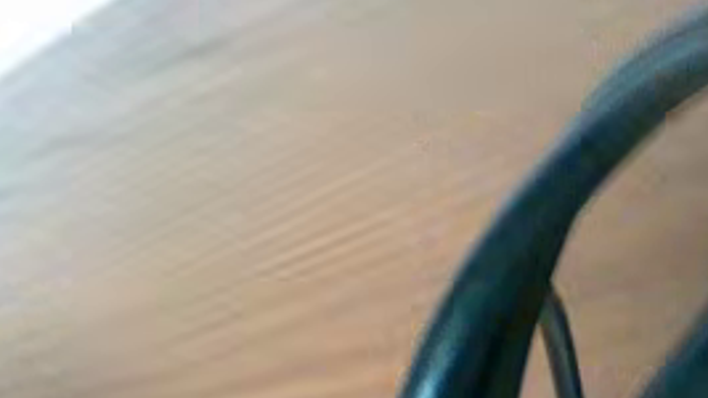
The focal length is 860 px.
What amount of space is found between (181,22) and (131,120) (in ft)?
0.206

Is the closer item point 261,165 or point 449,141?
point 449,141

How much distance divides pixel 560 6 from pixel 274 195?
0.450ft

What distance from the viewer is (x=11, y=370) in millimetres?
421

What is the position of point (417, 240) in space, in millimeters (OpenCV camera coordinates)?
(23, 15, 303)

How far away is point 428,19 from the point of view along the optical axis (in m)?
0.356

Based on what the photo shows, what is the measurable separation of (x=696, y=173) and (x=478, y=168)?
3.04 inches

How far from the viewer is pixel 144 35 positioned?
50.3cm

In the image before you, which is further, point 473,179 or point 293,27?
point 293,27

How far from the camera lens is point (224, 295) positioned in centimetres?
35.2

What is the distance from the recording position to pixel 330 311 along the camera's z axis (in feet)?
1.022

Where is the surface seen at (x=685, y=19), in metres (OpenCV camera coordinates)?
(0.108, -0.058, 0.276)

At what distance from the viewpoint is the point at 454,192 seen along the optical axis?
303 millimetres

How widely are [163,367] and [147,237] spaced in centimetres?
7.4

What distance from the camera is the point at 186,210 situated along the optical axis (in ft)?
1.299

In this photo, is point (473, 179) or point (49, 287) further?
point (49, 287)

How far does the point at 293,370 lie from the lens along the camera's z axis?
1.012ft
